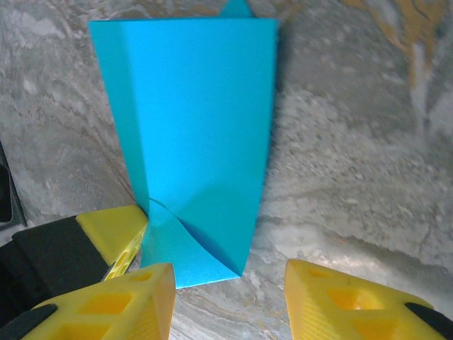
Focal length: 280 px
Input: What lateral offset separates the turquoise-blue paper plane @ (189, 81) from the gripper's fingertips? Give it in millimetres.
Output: Left: 16 millimetres.
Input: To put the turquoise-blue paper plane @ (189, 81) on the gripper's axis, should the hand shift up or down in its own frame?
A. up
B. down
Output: A. up
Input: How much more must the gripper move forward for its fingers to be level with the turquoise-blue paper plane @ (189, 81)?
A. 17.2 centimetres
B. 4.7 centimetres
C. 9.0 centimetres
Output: B. 4.7 centimetres
